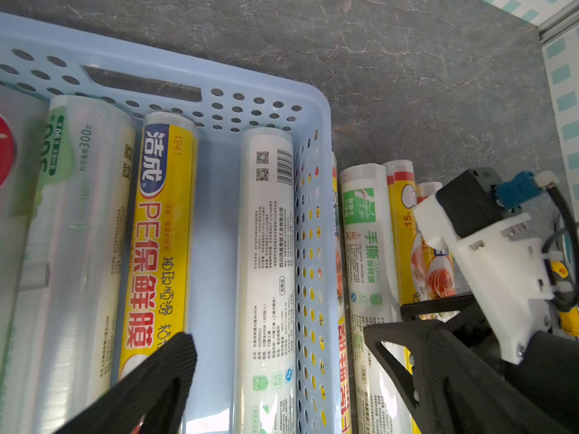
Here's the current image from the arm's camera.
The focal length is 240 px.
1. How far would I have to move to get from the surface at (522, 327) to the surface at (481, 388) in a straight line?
9.5 centimeters
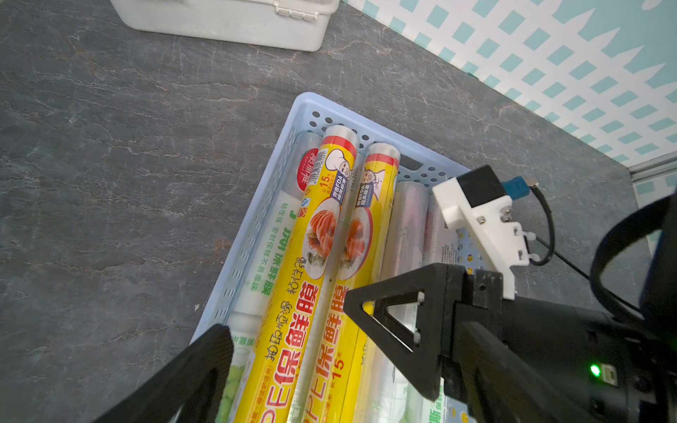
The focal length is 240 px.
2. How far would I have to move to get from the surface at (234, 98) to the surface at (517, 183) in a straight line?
32.0 centimeters
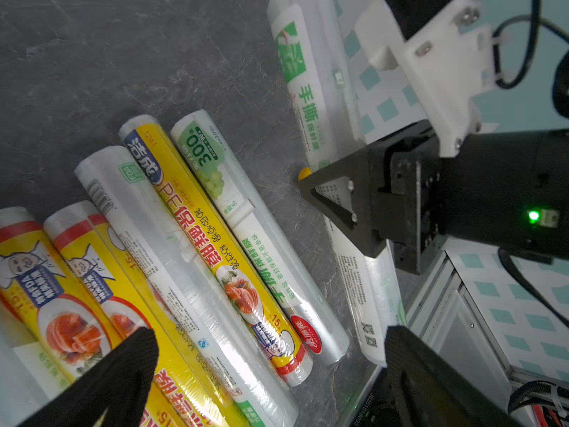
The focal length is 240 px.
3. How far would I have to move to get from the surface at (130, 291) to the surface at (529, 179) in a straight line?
26.2 centimeters
